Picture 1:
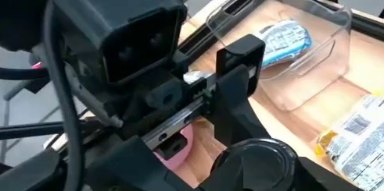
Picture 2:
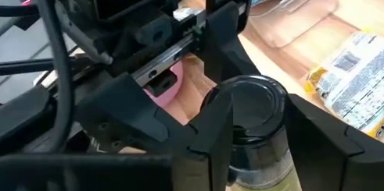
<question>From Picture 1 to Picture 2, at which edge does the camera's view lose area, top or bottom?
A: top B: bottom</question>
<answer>A: top</answer>
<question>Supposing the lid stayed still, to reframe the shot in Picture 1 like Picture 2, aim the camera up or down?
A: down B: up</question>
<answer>A: down</answer>
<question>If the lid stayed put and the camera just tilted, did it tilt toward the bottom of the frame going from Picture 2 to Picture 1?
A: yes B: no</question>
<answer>B: no</answer>
